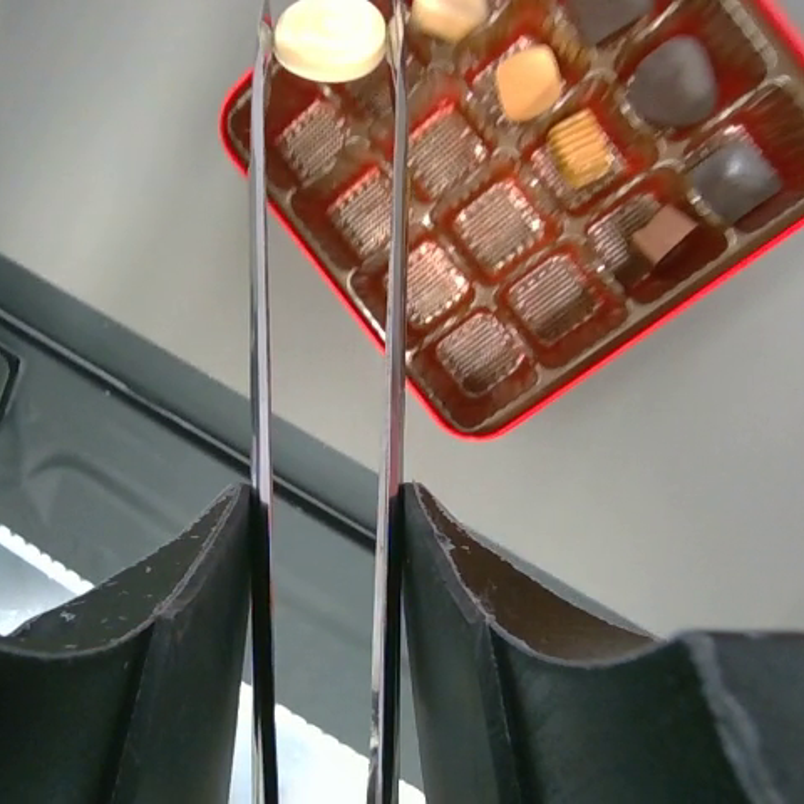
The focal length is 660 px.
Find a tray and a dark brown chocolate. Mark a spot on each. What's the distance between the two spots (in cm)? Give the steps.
Tray: at (530, 283), depth ≈ 30.4 cm
Dark brown chocolate: at (674, 82), depth ≈ 26.0 cm
Gap across the image ≈ 8.6 cm
Depth gap = 30.4 - 26.0 = 4.4 cm
Distance = √(gap across the image² + depth gap²) = √(8.6² + 4.4²) = 9.7 cm
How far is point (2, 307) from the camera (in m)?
0.390
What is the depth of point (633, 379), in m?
0.310
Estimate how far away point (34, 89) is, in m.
0.350
